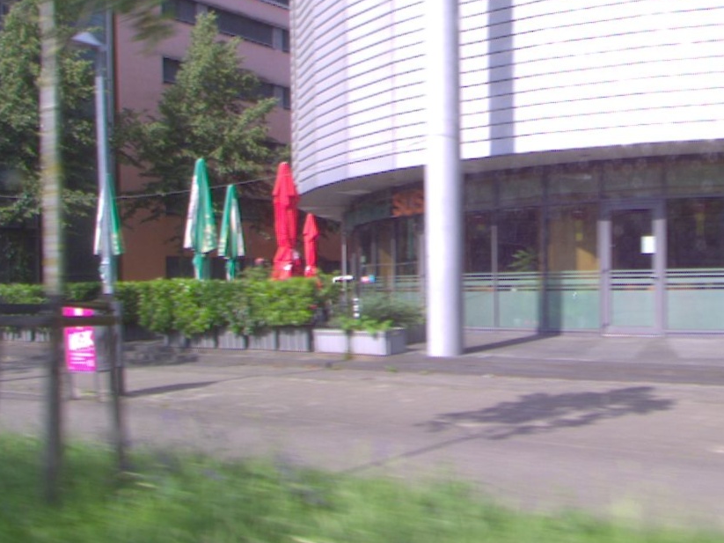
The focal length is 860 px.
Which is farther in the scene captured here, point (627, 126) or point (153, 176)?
point (153, 176)

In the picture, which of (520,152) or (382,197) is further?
(382,197)

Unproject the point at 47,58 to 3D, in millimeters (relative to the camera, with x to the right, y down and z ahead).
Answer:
(-1667, -1112, 5255)

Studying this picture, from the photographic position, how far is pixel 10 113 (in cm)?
3848

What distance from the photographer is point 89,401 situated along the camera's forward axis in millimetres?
11950

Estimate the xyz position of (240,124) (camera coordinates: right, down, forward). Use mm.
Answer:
(-5811, -7067, 45954)

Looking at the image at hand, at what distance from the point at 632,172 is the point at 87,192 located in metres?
29.0

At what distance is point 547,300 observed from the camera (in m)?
17.0

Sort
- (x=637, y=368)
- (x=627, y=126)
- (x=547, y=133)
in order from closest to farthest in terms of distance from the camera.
1. (x=637, y=368)
2. (x=627, y=126)
3. (x=547, y=133)

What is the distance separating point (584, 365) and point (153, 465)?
7.88 meters

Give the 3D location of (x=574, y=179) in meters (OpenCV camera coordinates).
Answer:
(4.22, -1.80, 16.96)

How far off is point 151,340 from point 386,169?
6.93 metres

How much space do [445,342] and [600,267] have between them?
3809 millimetres

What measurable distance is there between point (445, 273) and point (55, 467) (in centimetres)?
1007

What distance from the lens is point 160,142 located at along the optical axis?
43446 mm

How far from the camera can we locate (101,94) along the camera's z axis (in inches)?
493

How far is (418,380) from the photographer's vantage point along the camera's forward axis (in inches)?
498

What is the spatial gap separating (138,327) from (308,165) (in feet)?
17.8

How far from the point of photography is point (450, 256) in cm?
1445

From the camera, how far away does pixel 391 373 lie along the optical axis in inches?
545

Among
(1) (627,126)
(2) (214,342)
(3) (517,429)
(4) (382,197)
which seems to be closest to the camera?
(3) (517,429)

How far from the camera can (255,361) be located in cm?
1652

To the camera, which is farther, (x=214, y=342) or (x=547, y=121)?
(x=214, y=342)
